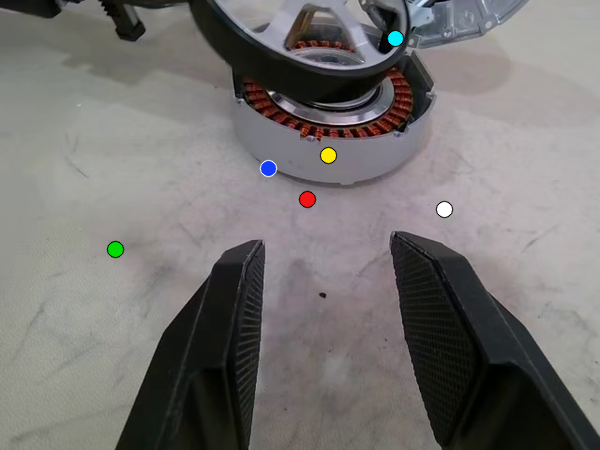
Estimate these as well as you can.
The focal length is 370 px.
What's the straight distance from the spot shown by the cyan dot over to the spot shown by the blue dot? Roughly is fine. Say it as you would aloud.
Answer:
Eight centimetres.
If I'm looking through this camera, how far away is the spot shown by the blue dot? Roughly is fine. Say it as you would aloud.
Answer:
Seventeen centimetres.
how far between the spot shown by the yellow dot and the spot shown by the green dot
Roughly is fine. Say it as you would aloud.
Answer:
Nine centimetres.
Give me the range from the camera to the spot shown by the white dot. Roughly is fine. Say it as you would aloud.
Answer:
Sixteen centimetres.
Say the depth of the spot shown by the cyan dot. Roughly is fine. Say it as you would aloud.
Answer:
Seventeen centimetres.
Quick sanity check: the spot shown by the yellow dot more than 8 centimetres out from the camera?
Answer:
Yes.
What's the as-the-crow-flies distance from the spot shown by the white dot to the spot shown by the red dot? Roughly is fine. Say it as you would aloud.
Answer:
Six centimetres.
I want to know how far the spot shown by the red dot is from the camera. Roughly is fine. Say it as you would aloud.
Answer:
Sixteen centimetres.
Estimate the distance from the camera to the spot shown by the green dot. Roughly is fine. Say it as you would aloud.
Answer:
Fourteen centimetres.
